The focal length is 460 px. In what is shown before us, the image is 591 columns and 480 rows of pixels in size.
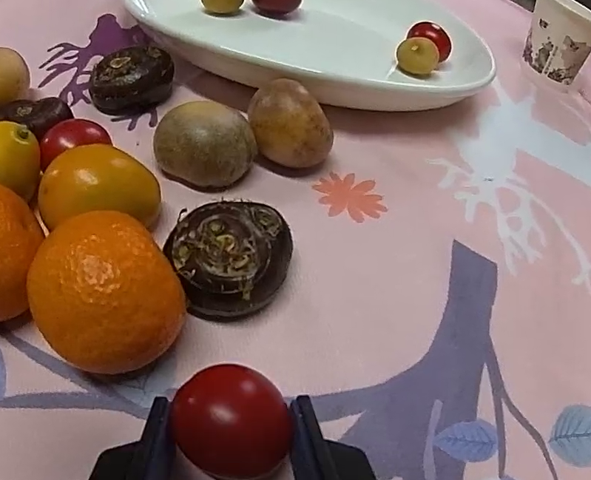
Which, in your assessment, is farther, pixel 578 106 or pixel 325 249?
pixel 578 106

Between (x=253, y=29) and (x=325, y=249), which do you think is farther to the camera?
(x=253, y=29)

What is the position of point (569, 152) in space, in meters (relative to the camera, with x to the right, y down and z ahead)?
(0.192, -0.066, 0.274)

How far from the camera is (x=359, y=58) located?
0.284 m

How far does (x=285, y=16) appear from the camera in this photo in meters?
0.310

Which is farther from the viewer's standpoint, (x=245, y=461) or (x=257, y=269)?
(x=257, y=269)

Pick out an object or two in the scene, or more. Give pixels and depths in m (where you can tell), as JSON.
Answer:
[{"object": "water chestnut", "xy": [229, 260]}, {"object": "large orange", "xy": [107, 290], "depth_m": 0.104}, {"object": "white oval dish", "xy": [336, 57], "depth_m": 0.278}, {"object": "paper cup", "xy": [562, 38], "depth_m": 0.318}]

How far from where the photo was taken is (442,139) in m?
0.248

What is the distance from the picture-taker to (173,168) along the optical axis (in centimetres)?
17.7

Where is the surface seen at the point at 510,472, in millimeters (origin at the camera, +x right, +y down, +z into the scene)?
(77, 75, 128)

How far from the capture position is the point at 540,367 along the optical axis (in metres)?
0.158

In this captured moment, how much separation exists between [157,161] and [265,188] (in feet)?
0.152

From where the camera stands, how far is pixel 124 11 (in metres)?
0.277

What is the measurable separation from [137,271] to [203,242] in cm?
3.7

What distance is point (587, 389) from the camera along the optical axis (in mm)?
156

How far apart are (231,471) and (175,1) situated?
310 mm

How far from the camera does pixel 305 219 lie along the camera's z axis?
18.3 cm

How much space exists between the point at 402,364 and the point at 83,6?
32.2 cm
